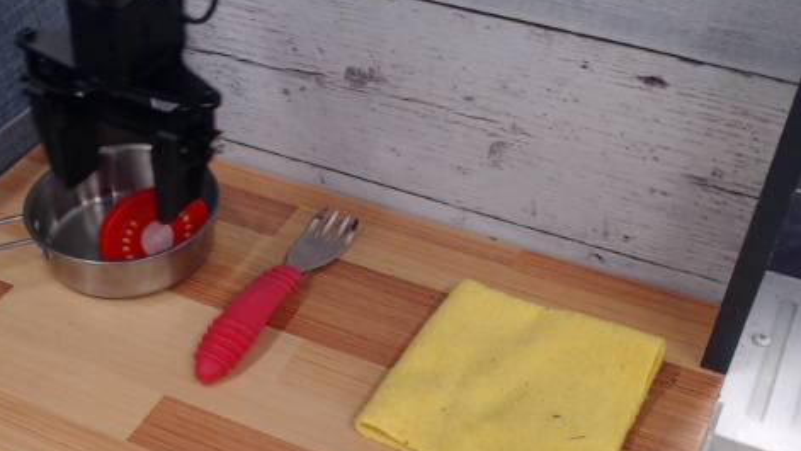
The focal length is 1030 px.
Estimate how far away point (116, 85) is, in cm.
43.3
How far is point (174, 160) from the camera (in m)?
0.441
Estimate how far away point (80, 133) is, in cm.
48.3
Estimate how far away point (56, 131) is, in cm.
46.6
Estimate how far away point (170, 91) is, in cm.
43.2
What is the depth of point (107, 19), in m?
0.413
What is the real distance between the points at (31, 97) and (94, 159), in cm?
5.0
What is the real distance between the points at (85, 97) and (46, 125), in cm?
2.3
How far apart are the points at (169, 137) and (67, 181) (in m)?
0.077
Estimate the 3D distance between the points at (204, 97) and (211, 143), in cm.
2.0
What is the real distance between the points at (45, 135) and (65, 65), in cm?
4.0
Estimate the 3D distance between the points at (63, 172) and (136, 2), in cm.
10.0
